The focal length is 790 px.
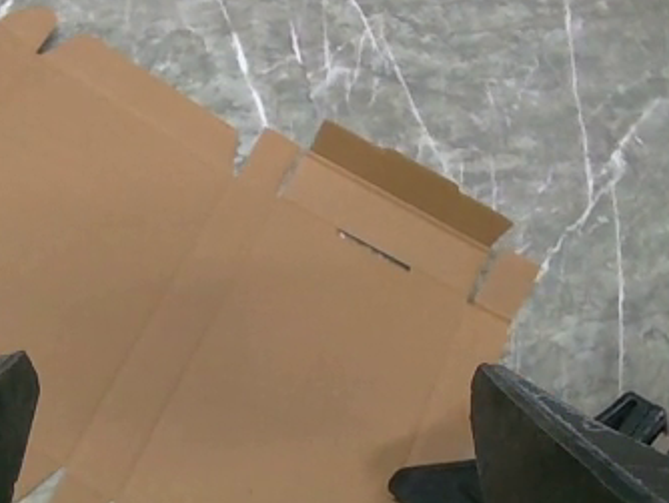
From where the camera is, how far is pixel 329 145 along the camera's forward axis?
1.639 feet

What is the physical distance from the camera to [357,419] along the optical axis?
0.436m

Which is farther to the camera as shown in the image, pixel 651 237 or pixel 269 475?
pixel 651 237

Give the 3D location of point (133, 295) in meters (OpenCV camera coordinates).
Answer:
(-0.109, 0.024, 0.417)

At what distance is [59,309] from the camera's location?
0.400 m

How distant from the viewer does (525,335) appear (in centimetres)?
49.8

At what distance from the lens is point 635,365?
519 mm

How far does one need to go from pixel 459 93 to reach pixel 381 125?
0.234 ft

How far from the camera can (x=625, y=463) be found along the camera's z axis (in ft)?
0.315

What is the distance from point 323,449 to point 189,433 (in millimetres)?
74

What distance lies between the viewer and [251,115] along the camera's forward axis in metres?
0.488

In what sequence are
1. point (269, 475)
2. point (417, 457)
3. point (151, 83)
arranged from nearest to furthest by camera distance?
point (269, 475)
point (417, 457)
point (151, 83)

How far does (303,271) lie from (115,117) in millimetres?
142

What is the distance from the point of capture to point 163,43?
1.592ft

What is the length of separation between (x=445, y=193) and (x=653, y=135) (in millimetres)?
198

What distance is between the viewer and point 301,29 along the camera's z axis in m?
0.528

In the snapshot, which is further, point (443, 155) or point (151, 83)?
point (443, 155)

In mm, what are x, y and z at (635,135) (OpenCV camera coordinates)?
(223, -86, 602)

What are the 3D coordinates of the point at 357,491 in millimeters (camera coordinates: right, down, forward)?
(12, 130, 421)

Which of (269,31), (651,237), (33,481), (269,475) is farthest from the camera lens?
(651,237)

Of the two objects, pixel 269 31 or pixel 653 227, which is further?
pixel 653 227

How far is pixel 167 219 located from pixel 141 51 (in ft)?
0.372

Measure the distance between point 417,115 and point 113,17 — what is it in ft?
0.677
